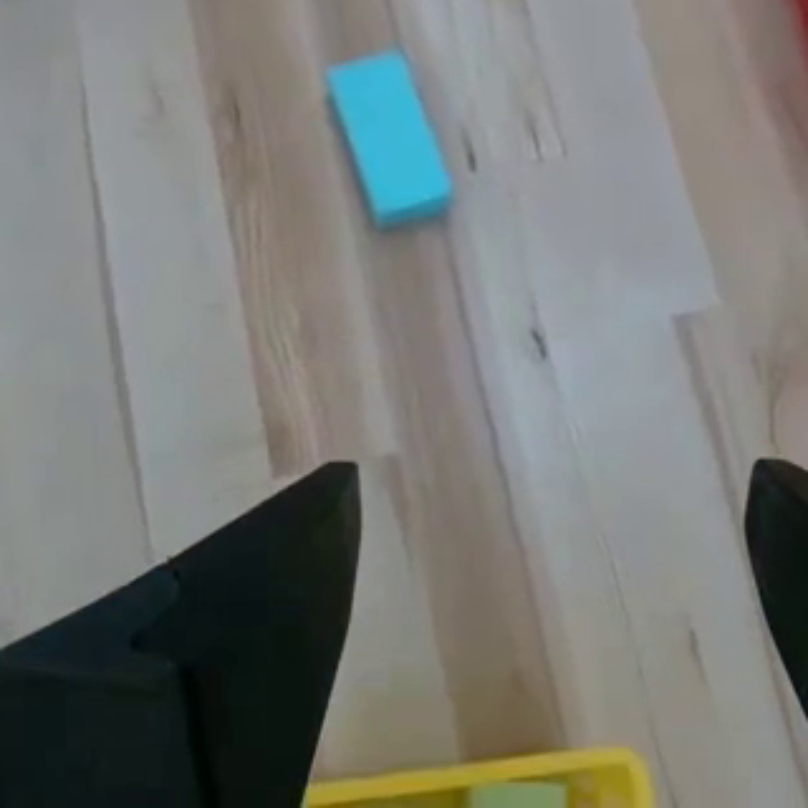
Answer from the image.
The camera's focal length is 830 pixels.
to point at the light blue bar block at (395, 147) how must the gripper move in left right and up down Answer: Left 41 mm, up 22 mm.
Along the line the hand is pointing, how far ahead of the fingertips does the light blue bar block at (395, 147) lie? Answer: Approx. 209 mm.
